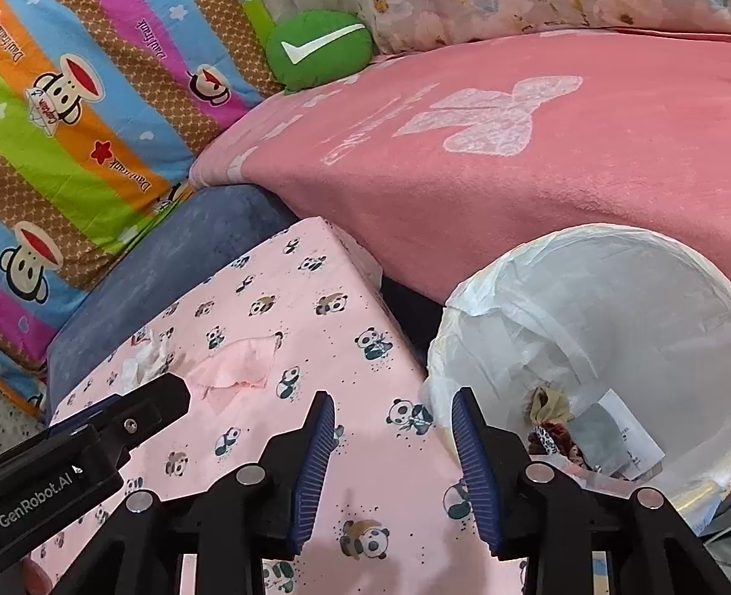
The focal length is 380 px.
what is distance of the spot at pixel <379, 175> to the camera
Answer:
Around 47.4 centimeters.
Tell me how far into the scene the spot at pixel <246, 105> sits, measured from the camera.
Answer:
It's roughly 109.0 centimeters from the lens.
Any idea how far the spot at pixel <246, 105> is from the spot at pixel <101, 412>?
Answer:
Roughly 122.4 centimeters.
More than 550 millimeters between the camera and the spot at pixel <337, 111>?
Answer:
Yes.
